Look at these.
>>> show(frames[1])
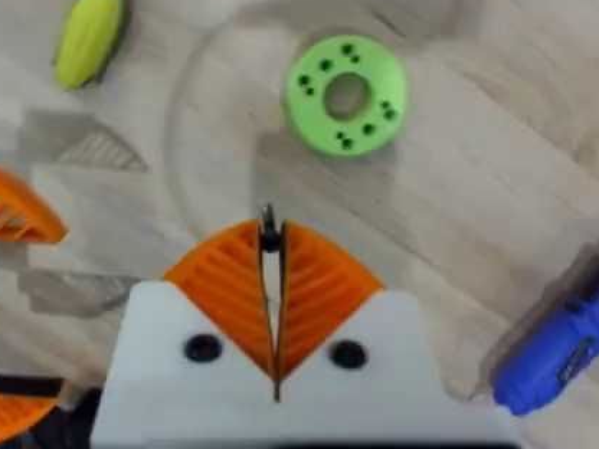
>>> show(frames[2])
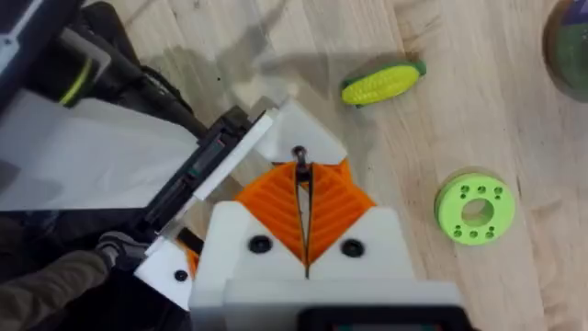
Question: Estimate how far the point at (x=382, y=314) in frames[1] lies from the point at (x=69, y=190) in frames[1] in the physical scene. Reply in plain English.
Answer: approx 368 mm

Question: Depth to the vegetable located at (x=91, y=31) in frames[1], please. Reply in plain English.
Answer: Roughly 357 mm.

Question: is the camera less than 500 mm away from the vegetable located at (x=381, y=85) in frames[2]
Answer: yes

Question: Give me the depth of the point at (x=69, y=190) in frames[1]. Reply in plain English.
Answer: Somewhere near 423 mm.

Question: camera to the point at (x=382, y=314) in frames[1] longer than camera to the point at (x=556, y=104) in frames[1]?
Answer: no

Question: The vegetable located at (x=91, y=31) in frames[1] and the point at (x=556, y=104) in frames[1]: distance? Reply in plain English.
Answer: My estimate is 355 mm.

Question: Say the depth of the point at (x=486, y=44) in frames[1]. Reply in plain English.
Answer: Estimated at 407 mm.

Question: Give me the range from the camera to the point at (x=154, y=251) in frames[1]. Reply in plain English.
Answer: About 444 mm.

